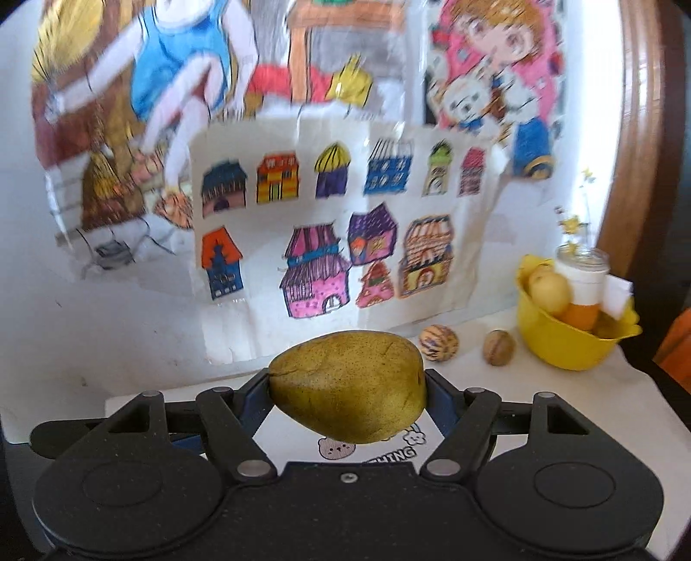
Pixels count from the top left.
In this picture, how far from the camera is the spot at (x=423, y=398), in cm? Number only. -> 12
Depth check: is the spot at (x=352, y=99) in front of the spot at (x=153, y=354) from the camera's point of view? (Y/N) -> Y
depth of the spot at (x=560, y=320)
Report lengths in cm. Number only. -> 36
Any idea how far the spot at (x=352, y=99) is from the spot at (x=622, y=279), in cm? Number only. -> 48
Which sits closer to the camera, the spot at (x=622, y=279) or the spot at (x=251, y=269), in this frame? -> spot at (x=251, y=269)
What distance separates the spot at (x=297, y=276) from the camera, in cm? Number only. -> 35
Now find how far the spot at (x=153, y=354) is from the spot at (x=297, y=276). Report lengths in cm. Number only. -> 20
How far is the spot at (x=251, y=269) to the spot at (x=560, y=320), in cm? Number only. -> 38
